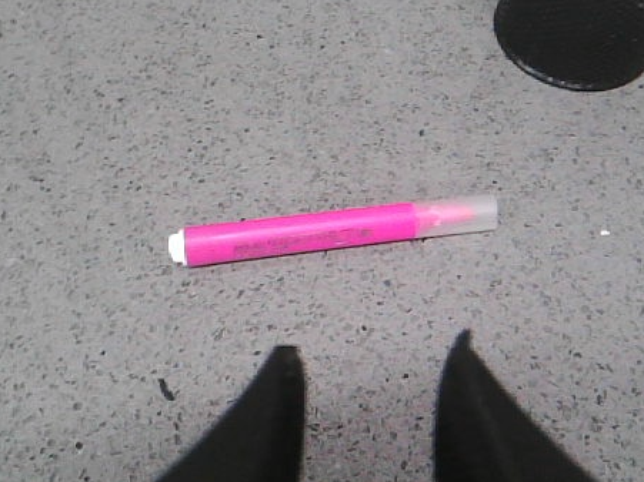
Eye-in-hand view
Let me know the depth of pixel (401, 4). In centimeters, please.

36.1 centimeters

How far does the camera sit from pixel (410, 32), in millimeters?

352 millimeters

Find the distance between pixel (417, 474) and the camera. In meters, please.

0.251 meters

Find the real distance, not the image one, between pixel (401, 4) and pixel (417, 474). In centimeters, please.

23.3 centimeters

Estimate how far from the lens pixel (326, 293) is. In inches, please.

11.2 inches

